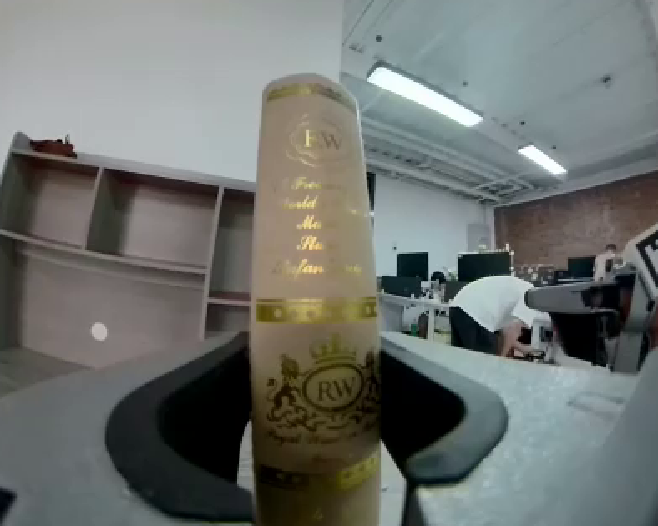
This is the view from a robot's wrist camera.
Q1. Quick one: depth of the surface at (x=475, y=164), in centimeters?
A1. 365.0 cm

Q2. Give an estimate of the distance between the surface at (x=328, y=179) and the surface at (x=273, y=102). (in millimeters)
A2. 45 mm

